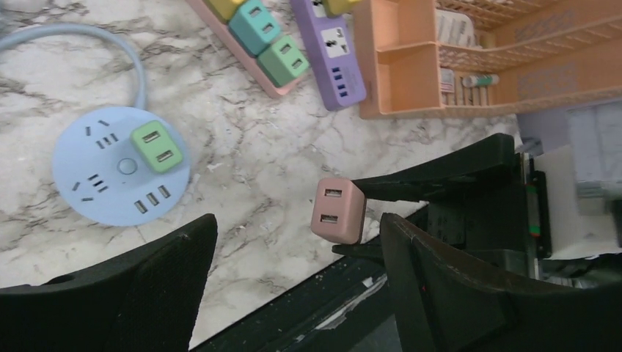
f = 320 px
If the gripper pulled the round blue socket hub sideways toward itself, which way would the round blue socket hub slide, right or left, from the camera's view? right
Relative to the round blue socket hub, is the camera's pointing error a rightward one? yes
